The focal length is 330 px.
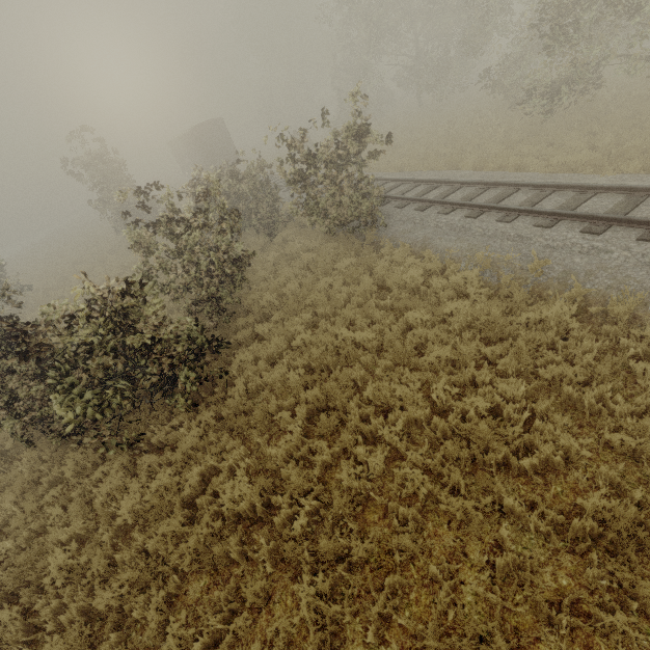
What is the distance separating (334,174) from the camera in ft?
34.9

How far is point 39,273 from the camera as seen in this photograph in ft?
83.3

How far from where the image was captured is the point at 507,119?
698 inches

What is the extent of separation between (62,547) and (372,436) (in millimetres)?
5447

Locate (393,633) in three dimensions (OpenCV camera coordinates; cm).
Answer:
(78, 355, 380)

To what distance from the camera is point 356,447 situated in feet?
17.9

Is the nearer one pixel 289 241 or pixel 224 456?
pixel 224 456

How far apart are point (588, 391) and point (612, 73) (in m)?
22.9

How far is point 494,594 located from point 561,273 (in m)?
5.95

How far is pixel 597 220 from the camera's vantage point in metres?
7.42

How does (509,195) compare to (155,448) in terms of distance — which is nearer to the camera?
(155,448)

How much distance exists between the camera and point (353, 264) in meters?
10.6

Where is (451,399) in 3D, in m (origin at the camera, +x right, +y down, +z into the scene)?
(2.13, 1.25, 5.58)

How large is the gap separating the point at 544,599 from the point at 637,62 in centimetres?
1663

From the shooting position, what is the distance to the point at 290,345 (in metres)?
8.87

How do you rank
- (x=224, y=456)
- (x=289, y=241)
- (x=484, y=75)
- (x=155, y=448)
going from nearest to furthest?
(x=224, y=456)
(x=155, y=448)
(x=289, y=241)
(x=484, y=75)

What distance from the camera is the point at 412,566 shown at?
13.9 ft

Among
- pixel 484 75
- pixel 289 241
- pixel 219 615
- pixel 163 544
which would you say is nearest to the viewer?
pixel 219 615

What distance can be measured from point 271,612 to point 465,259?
26.7ft

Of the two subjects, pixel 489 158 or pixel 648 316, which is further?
pixel 489 158

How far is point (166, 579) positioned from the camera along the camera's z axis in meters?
4.88

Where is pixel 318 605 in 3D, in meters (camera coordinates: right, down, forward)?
(-0.08, 3.45, 4.08)
